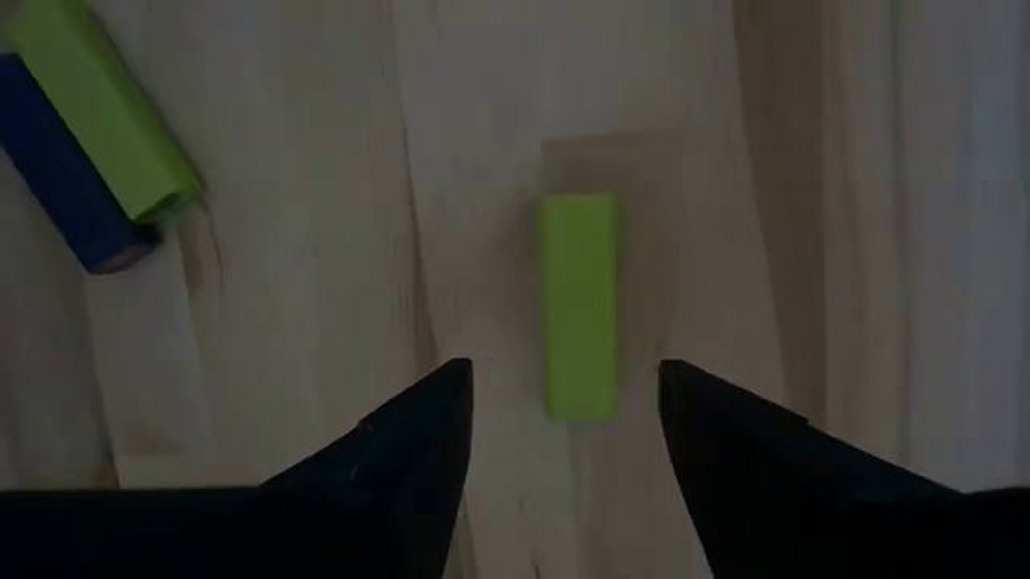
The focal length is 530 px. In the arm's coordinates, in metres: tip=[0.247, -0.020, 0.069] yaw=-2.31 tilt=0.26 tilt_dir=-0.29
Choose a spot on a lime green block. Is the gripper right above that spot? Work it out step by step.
Lime green block: at (55, 34)
Where the gripper would land: (574, 324)
Error right in the picture: about -0.176 m
Error up in the picture: about 0.097 m
Picture right, in the arm's axes = (cos(yaw), sin(yaw)) = (cos(-2.31), sin(-2.31)) = (-0.674, -0.739)
Picture up, in the arm's axes = (-sin(yaw), cos(yaw)) = (0.739, -0.674)
Move = error right * picture right + error up * picture up = -0.176 * (-0.674, -0.739) + 0.097 * (0.739, -0.674) = (0.190, 0.065) m
Target = tip + move = (0.247, -0.020) + (0.190, 0.065) = (0.437, 0.045) m
Distance to move = sqrt(0.190^2 + 0.065^2) = 0.201 m
Lined up (within 0.02 m)? 0.201 >= 0.02, so no
